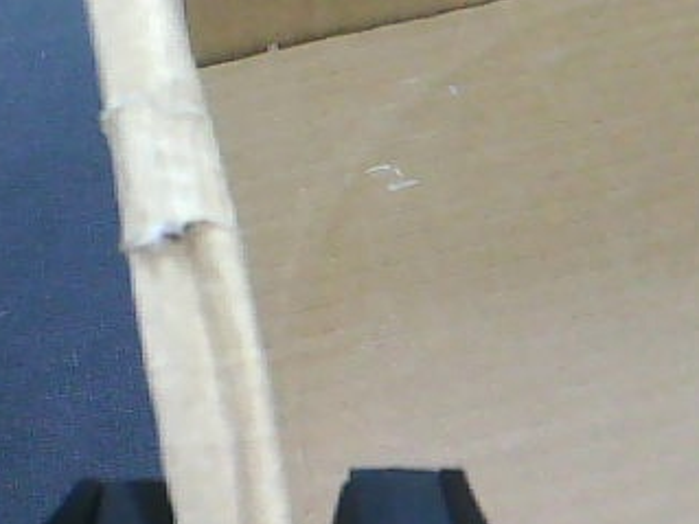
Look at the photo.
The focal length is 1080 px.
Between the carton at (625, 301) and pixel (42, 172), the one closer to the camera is the carton at (625, 301).
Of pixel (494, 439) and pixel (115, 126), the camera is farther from pixel (494, 439).
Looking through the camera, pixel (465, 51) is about 0.34 m away.
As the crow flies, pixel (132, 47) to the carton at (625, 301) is 0.23 m.
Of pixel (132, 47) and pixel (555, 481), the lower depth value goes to pixel (132, 47).
